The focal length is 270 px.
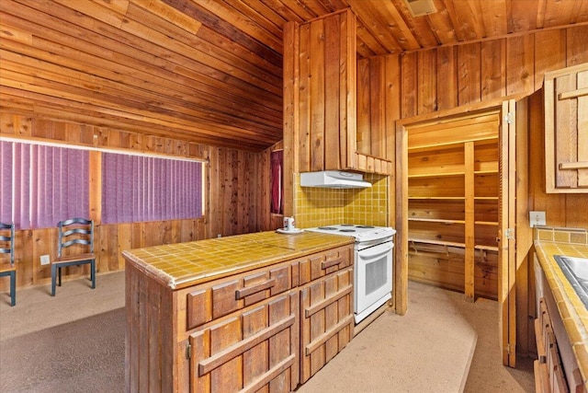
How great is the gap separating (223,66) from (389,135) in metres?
2.06

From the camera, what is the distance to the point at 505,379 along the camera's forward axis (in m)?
1.85

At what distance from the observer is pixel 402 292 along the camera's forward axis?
283 centimetres

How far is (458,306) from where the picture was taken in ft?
9.93

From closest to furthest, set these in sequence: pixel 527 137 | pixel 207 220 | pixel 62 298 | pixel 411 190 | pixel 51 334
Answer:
pixel 527 137, pixel 51 334, pixel 62 298, pixel 411 190, pixel 207 220

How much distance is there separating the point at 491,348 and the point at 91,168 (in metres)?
5.28

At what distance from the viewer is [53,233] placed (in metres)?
3.68

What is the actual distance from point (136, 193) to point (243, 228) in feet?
7.72

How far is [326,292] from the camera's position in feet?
6.36

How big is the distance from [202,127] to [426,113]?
3.48 metres

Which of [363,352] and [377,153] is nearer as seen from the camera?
[363,352]

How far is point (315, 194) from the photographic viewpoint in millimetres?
2834

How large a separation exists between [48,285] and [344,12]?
4.86 meters

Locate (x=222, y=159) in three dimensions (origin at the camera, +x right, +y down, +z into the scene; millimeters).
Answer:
(-1514, -782, 5656)

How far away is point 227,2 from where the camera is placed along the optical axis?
2.24 m

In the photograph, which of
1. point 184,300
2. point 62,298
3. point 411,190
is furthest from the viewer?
point 411,190

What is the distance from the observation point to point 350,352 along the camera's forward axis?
6.97ft

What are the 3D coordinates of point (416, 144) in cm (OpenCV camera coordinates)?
(172, -73, 373)

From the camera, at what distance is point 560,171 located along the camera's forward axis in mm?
1662

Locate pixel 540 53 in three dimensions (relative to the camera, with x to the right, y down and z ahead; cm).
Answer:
(188, -109, 203)

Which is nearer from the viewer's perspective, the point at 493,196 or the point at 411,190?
the point at 493,196

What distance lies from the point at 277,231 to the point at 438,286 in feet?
8.78

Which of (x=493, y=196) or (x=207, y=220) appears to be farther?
(x=207, y=220)
